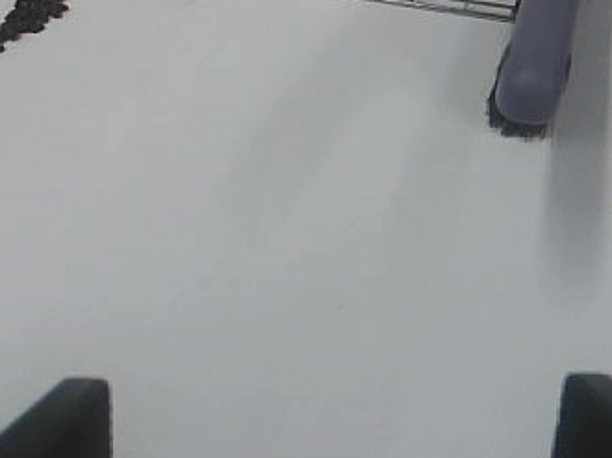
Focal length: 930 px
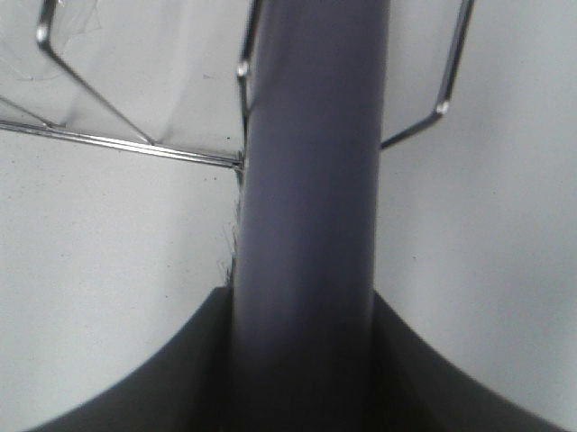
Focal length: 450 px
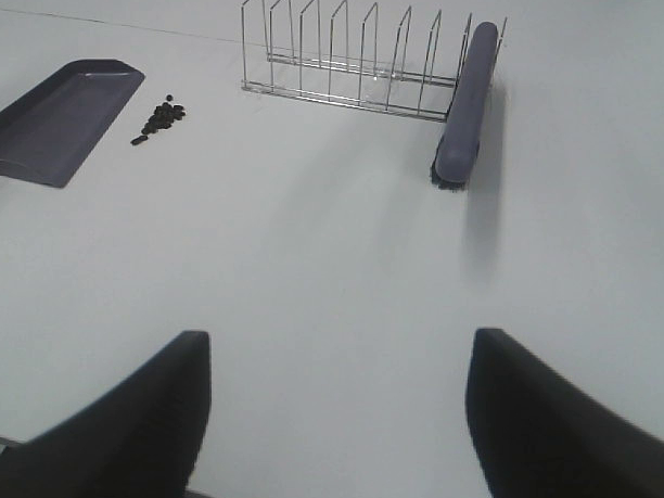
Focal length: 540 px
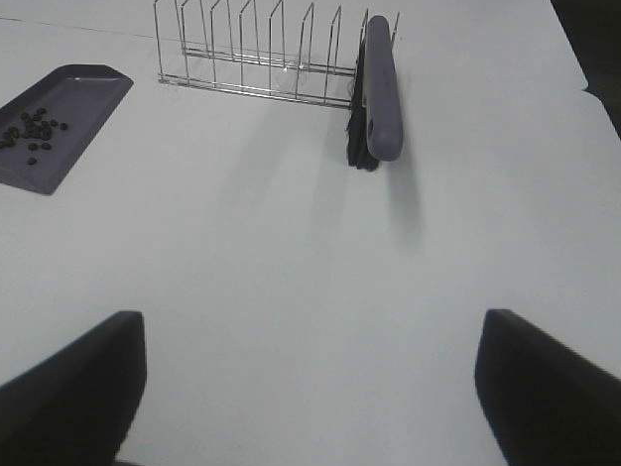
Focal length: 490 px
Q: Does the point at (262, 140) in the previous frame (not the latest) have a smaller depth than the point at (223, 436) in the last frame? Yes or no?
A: No
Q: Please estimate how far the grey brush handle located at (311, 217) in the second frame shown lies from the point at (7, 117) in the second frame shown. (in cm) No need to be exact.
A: 15
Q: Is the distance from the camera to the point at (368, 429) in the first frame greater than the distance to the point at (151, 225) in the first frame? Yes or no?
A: No
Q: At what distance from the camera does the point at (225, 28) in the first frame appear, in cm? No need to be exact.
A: 62
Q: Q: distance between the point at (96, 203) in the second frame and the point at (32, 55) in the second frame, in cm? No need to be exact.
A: 6
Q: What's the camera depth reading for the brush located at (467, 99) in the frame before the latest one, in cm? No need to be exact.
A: 49
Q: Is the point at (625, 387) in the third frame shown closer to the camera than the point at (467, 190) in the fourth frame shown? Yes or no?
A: Yes
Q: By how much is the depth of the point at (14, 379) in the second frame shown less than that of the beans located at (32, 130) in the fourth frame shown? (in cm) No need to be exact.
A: 37
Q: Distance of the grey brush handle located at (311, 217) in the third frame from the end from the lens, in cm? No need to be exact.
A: 9
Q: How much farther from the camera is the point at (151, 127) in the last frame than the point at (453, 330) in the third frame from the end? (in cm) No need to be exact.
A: 38
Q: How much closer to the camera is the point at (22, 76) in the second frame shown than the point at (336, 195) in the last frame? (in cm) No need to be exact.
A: 34
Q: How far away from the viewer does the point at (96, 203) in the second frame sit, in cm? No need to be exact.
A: 18
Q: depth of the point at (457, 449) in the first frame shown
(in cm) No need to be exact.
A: 40
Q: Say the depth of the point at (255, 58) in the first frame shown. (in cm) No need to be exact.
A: 60
